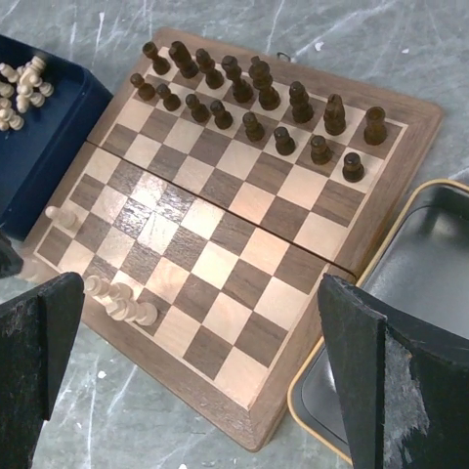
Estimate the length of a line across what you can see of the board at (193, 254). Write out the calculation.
True span ≈ 28.6 cm
Edges: (134, 362), (300, 65)
Span in the image = sqrt((300 - 134)^2 + (362 - 65)^2) = 340 px
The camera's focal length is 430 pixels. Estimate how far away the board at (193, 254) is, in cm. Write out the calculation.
Distance from the camera = focal length * true span / span in the image = 430 * 28.6 / 340 = 36.2 cm
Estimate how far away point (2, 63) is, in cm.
50.0
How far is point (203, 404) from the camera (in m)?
0.312
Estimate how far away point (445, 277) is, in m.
0.299
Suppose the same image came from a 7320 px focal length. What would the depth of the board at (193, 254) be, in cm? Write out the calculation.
Distance from the camera = focal length * true span / span in the image = 7320 * 28.6 / 340 = 615.7 cm
